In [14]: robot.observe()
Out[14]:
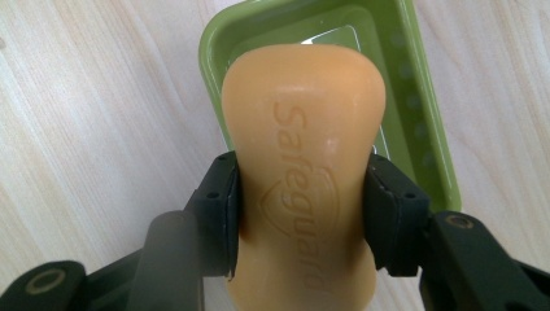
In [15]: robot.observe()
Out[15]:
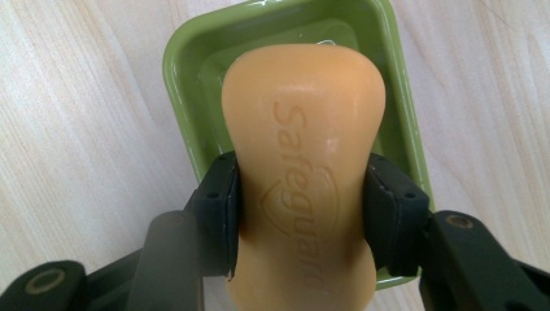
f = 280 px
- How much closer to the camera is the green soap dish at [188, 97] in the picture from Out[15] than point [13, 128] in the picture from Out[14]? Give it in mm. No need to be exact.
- 50mm
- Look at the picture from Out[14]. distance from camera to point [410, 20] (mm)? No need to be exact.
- 113mm
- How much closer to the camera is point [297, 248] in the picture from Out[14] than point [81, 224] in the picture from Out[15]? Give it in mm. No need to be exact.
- 82mm
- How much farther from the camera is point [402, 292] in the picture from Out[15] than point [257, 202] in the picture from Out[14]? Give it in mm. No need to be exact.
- 82mm
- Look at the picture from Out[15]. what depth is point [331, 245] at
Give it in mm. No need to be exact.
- 74mm
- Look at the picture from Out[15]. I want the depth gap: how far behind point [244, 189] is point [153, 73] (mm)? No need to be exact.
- 64mm
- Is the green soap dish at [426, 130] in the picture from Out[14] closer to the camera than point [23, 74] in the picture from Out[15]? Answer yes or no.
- yes
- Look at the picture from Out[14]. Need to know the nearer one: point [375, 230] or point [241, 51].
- point [375, 230]
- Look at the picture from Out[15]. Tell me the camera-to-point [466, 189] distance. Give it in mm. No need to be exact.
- 153mm
